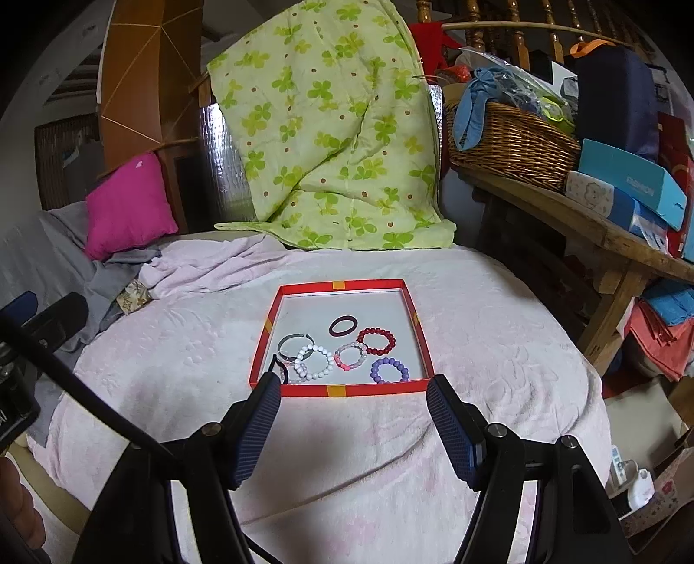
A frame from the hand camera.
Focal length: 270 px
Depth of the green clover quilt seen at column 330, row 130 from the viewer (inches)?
approx. 32 inches

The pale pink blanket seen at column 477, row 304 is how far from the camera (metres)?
approx. 0.53 metres

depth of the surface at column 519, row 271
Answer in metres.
approx. 0.90 metres

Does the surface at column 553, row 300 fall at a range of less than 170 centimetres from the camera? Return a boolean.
true

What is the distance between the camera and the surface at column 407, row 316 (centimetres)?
approx. 50 centimetres

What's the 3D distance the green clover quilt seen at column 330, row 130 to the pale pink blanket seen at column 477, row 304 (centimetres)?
approx. 77 centimetres

